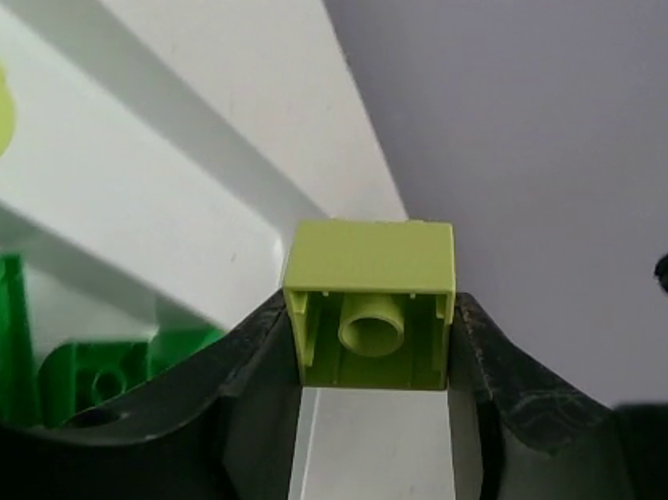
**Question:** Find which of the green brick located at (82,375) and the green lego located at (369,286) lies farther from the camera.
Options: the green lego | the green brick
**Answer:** the green brick

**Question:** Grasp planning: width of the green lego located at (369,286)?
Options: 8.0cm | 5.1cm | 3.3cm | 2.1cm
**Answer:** 3.3cm

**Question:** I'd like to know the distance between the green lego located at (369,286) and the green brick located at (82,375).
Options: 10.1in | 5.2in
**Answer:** 5.2in

